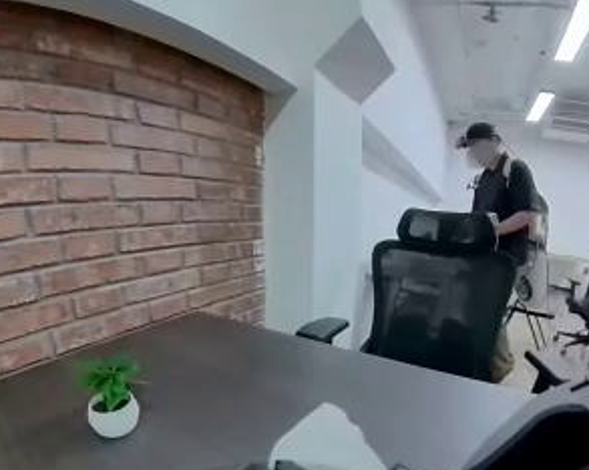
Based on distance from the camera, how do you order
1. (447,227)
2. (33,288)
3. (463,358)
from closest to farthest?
1. (33,288)
2. (463,358)
3. (447,227)

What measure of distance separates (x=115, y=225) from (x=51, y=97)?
0.292 meters

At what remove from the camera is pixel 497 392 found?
0.411 meters

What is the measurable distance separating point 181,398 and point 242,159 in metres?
0.772

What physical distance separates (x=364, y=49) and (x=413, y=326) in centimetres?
96.5

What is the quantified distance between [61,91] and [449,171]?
20.455ft

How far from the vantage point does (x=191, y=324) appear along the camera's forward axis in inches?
26.91

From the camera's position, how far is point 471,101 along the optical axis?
4895 millimetres

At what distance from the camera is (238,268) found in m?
0.969

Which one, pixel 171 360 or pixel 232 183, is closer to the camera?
pixel 171 360

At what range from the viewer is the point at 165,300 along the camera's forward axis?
713 millimetres

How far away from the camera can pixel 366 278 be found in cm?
185.8

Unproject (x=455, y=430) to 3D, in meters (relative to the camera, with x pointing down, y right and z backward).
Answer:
(0.242, 0.220, -0.320)

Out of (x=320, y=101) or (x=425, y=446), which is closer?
(x=425, y=446)

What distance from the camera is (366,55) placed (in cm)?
104.0

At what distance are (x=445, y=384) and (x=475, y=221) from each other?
81.7cm

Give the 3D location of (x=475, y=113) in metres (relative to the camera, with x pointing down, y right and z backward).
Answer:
(-2.327, 3.237, -5.256)

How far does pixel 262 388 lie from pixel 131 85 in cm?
69.8

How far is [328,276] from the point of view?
109.4 cm

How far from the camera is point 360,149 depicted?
4.272 feet

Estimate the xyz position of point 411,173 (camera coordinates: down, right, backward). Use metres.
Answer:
(-0.604, 1.092, -2.892)

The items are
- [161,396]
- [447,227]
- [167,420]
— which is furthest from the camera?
[447,227]

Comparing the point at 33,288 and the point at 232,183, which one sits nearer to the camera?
the point at 33,288
